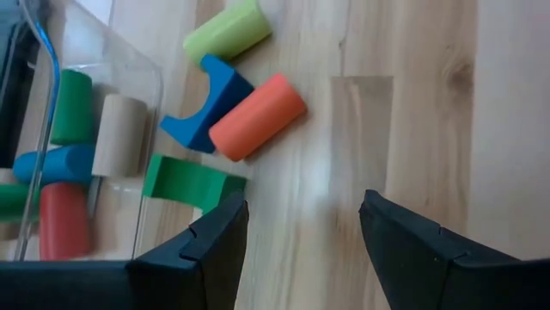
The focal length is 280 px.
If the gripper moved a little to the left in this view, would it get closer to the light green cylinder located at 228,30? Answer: yes
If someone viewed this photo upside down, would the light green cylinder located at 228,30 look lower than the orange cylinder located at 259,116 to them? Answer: yes
